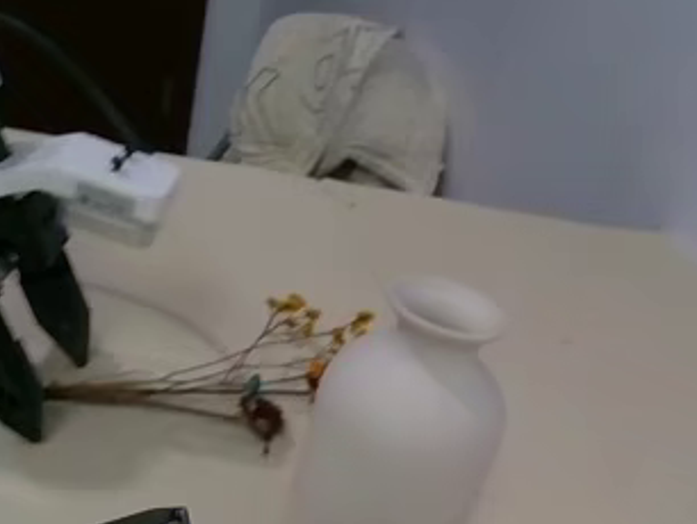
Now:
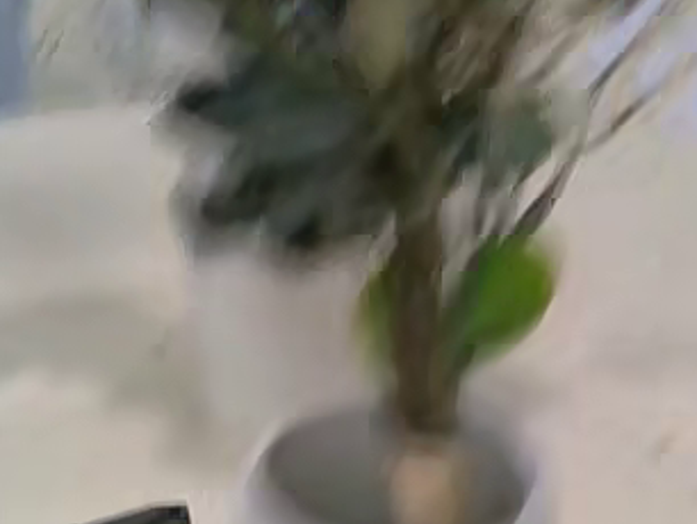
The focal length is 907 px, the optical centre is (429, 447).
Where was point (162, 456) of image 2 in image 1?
out of view
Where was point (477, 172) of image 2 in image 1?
moved
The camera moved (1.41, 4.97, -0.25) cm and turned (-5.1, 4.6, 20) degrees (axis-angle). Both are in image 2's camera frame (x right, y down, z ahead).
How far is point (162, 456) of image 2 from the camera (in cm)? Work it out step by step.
Match in image 1: out of view, so can't triangulate
Depth by eye ~ 38.5 cm
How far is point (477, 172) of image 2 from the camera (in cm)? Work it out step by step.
Match in image 1: it moved, so can't triangulate
Depth by eye ~ 13.5 cm
